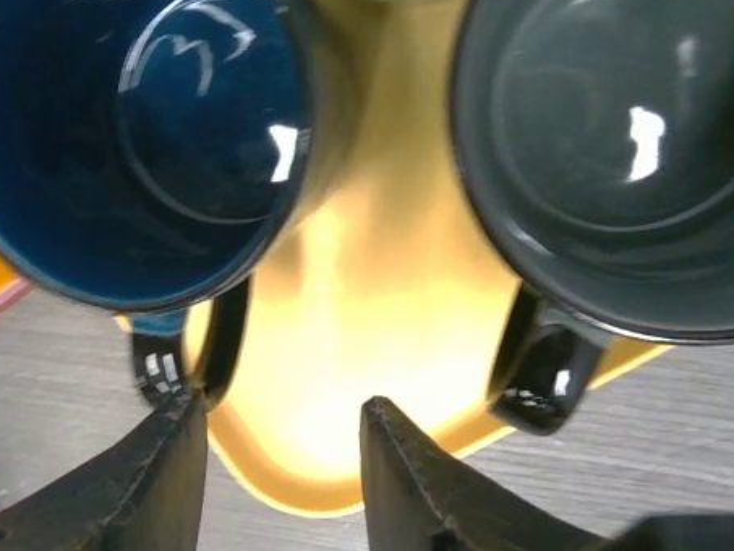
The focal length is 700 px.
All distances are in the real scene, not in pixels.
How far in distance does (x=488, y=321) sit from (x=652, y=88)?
0.081 meters

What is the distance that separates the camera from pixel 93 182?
0.191m

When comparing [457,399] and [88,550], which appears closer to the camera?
[88,550]

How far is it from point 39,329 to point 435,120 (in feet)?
0.545

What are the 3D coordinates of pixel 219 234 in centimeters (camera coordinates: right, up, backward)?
(-4.3, 1.2, -20.2)

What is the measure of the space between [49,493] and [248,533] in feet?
0.633

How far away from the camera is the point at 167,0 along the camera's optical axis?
20.1 centimetres

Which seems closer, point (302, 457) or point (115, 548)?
point (115, 548)

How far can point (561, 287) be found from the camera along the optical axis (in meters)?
0.137

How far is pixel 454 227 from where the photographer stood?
22.5 centimetres

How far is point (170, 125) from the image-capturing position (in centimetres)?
21.0

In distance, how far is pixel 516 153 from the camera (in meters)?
0.208

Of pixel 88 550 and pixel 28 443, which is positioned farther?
pixel 28 443

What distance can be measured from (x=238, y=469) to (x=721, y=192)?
17.3 cm

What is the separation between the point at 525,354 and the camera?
0.152 m

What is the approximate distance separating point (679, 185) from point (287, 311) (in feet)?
0.407

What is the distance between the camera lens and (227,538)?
0.267m

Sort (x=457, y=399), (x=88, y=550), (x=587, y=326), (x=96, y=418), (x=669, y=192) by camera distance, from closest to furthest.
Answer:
(x=88, y=550)
(x=587, y=326)
(x=669, y=192)
(x=457, y=399)
(x=96, y=418)

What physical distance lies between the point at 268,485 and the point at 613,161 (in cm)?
15.5

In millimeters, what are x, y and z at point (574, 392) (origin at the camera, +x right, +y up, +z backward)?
(43, -25, -152)

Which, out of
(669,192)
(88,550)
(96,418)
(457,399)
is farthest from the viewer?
(96,418)

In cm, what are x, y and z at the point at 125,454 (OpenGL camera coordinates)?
(-3.7, -2.7, -10.1)

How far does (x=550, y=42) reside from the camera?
20.1 centimetres
